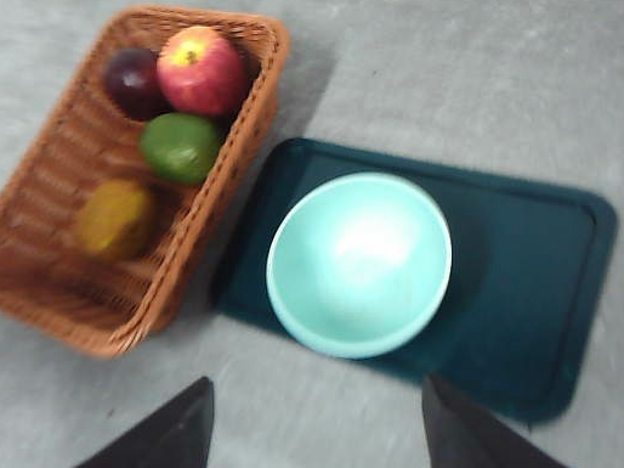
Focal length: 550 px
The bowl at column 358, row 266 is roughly 117 millimetres across.
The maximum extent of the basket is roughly 295 millimetres.
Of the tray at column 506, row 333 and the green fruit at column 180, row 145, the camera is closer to the tray.
